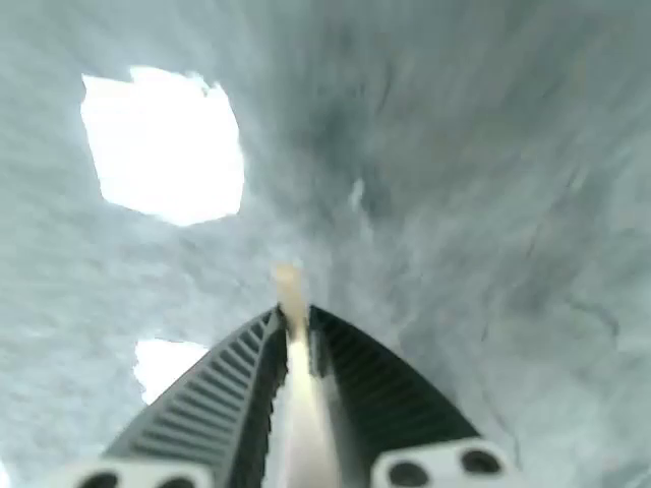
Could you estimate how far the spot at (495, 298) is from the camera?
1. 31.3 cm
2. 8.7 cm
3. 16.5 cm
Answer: 3
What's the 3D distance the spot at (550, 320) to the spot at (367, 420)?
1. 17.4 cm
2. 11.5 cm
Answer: 2
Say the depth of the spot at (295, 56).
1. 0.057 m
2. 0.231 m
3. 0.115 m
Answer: 3
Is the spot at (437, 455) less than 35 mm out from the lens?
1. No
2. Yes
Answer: 1
